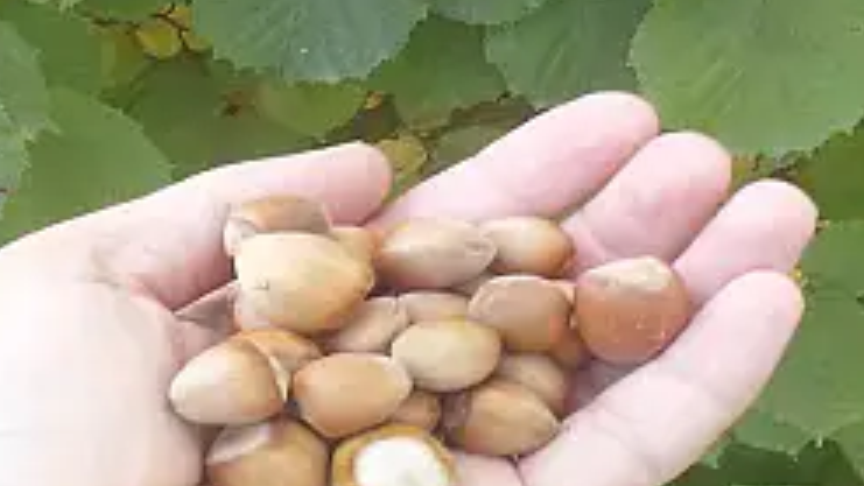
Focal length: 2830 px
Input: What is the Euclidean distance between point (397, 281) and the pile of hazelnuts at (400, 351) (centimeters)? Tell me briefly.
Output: About 1.8 centimetres apart.
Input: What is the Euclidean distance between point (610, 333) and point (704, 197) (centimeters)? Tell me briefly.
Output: About 2.7 centimetres apart.
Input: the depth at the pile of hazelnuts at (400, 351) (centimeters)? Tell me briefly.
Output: About 46.9 centimetres.
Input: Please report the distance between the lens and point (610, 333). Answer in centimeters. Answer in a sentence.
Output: Its depth is about 46.2 centimetres.
